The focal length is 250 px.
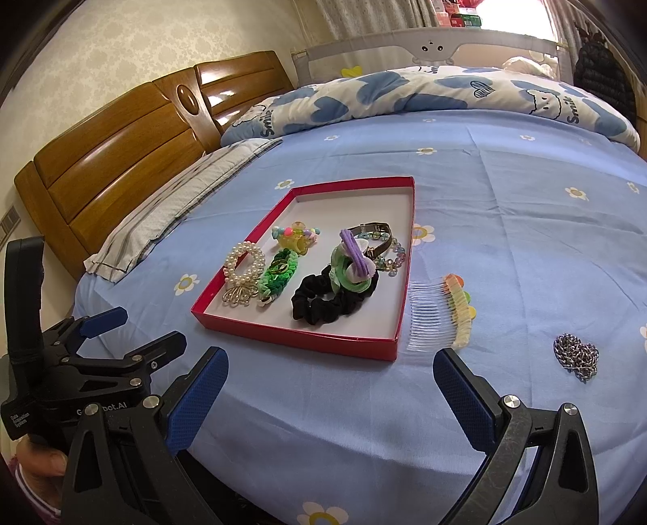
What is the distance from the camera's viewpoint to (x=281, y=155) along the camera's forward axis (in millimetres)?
705

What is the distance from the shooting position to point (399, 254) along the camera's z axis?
0.856ft

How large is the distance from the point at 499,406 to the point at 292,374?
0.161 m

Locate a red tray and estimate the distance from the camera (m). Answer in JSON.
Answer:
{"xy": [291, 333], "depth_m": 0.193}

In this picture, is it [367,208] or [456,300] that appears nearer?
[456,300]

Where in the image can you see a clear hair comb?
(442, 313)

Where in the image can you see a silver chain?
[576, 355]

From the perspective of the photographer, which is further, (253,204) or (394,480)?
(253,204)

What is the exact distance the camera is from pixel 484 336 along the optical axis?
17.1cm

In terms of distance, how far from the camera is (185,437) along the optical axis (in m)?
0.063

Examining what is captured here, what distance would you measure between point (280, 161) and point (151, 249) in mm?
431

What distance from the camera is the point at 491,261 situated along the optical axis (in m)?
0.223

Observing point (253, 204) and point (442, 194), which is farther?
point (253, 204)

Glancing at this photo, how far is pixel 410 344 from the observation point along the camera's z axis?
18.7 cm

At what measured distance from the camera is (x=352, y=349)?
0.180 m

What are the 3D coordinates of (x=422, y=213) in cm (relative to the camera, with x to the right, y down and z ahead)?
(12.8, -8.8, 31.4)

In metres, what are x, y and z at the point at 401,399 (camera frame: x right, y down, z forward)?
(0.051, 0.084, 0.155)

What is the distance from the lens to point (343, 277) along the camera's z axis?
22.7 centimetres

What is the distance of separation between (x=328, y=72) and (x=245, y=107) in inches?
26.98

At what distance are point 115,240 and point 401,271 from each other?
2.444ft
